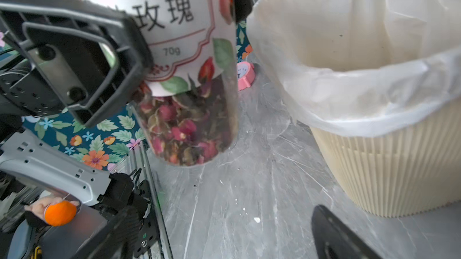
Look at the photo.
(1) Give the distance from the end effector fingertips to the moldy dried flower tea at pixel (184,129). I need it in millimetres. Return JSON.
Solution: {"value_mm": 44}
